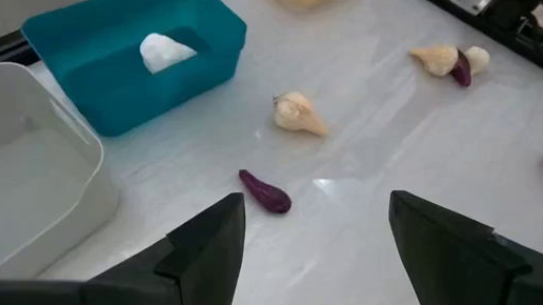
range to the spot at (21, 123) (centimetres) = 32.4
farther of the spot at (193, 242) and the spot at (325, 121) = spot at (325, 121)
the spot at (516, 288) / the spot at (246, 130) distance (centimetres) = 32.6
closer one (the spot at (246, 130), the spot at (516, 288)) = spot at (516, 288)
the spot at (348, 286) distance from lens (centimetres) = 29.6
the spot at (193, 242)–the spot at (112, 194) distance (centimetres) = 24.6
